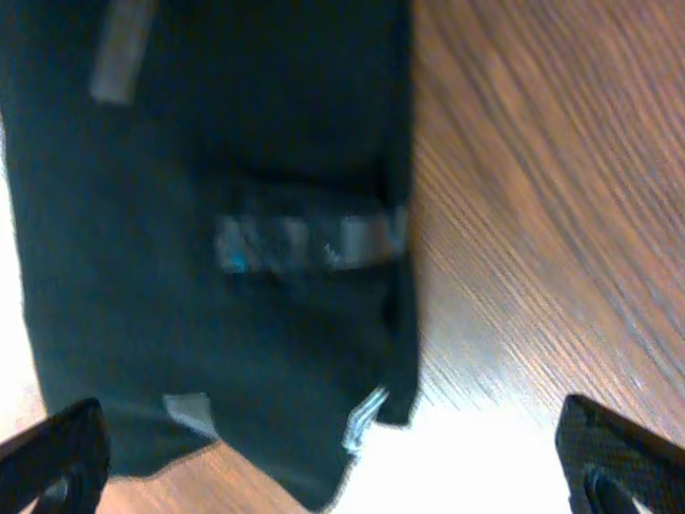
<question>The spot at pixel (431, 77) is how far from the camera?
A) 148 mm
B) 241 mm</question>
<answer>A</answer>
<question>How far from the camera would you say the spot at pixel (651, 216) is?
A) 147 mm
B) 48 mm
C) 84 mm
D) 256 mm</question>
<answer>A</answer>
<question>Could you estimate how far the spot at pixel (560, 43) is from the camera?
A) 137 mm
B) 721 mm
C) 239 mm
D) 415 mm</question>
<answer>A</answer>
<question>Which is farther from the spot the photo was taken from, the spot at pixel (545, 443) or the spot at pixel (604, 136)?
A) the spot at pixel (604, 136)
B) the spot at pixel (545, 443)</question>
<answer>B</answer>
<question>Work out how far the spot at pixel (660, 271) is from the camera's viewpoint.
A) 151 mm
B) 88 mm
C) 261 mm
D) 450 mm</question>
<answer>A</answer>
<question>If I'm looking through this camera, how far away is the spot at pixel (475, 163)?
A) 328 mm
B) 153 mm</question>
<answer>B</answer>
